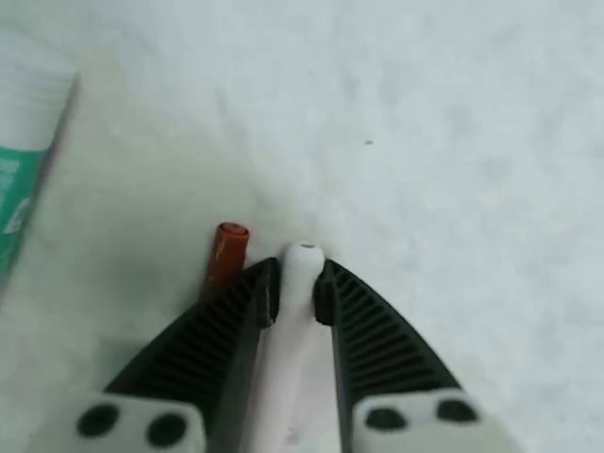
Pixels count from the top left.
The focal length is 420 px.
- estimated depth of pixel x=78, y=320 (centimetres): 15.4
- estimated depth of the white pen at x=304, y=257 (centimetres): 13.3
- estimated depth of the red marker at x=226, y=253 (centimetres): 13.6
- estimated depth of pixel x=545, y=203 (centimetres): 13.0
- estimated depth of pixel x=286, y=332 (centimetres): 13.5
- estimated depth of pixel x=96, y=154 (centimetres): 13.6
